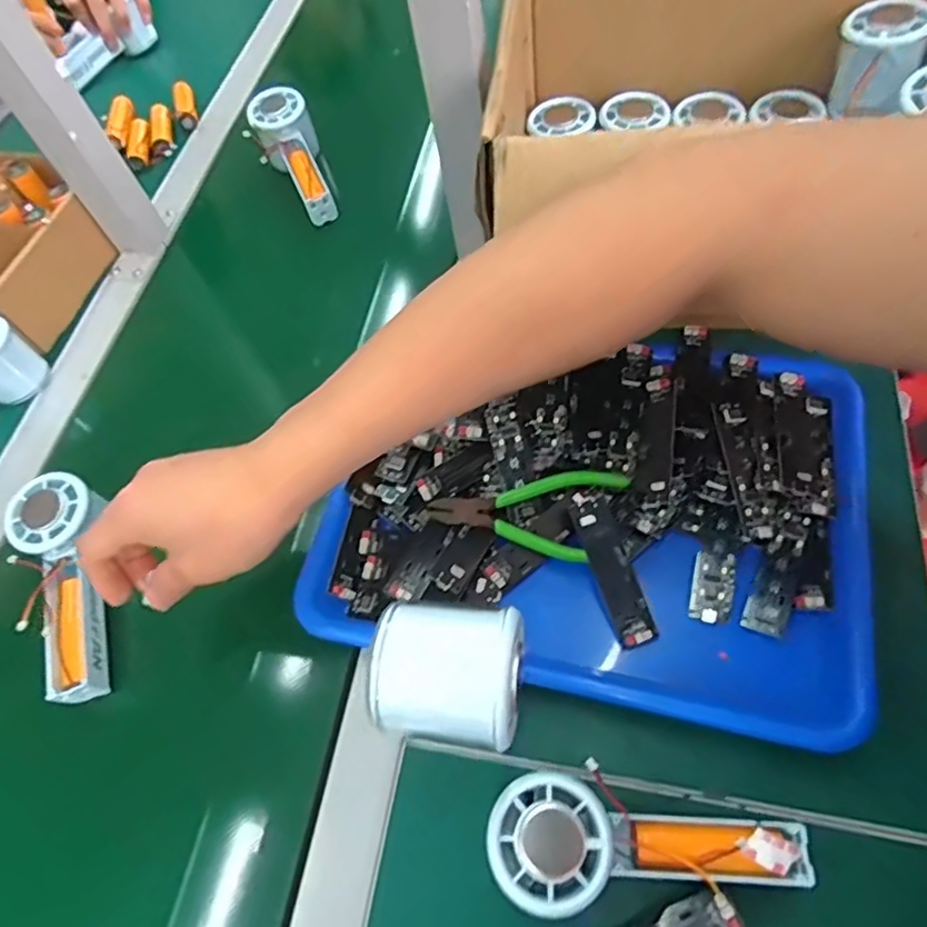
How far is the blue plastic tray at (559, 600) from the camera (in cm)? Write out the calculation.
Endpoints: (299, 570), (879, 704)
Physical span ≈ 38.4 cm
Span in the image = √((879 - 299)² + (704 - 570)²) = 595 px
Focal length ≈ 640 px
Depth = focal length · physical span / span in the image = 640 · 38.4 / 595 = 41.3 cm
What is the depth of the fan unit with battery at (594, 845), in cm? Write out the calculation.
Endpoints: (488, 866), (805, 826)
Physical span ≈ 15.4 cm
Span in the image = √((805 - 488)² + (866 - 826)²) = 320 px
Depth = focal length · physical span / span in the image = 640 · 15.4 / 320 = 30.8 cm
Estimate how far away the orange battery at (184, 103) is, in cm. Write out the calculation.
Endpoints: (179, 80), (190, 132)
Physical span ≈ 6.1 cm
Span in the image = √((190 - 179)² + (132 - 80)²) = 53 px
Depth = focal length · physical span / span in the image = 640 · 6.1 / 53 = 73.7 cm
